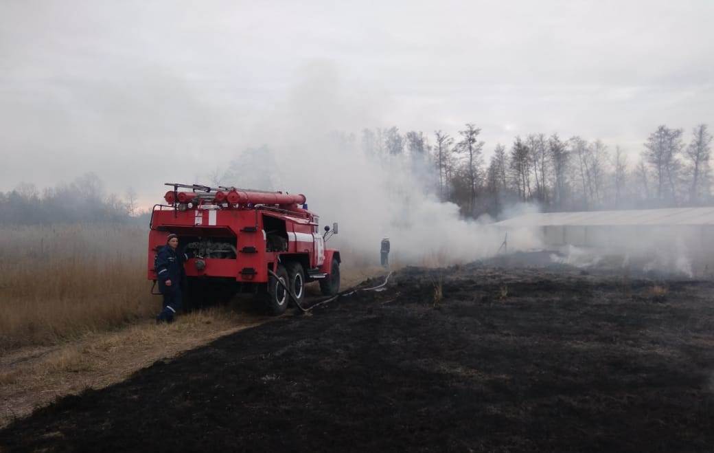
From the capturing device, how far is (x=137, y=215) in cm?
3094

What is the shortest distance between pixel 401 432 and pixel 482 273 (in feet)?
54.4

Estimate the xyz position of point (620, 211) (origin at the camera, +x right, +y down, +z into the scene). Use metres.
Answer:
(17.80, -1.02, 36.91)

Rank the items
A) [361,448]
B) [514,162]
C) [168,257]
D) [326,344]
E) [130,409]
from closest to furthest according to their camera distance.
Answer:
[361,448]
[130,409]
[326,344]
[168,257]
[514,162]

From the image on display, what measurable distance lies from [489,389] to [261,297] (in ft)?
21.3

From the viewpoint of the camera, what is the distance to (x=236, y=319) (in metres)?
11.6

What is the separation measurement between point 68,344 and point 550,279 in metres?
13.9

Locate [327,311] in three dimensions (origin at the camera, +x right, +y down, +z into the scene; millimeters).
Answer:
(-656, 1870, 12023)

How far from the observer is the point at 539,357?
7.25 metres

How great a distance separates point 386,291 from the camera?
49.4 ft

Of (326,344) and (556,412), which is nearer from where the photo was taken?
(556,412)

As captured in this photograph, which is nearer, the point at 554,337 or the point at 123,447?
the point at 123,447

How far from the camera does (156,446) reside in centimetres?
452

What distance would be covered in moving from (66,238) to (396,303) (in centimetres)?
1244

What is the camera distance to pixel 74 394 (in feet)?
20.7

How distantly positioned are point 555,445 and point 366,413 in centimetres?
173

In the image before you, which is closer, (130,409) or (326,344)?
(130,409)

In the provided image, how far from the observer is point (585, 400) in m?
5.48

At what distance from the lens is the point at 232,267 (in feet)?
35.4

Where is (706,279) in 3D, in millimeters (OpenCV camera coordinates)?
(11042, 1669, 17281)

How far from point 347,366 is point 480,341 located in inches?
93.0

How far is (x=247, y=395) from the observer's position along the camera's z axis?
19.3 ft

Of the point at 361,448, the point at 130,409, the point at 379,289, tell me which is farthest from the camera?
the point at 379,289
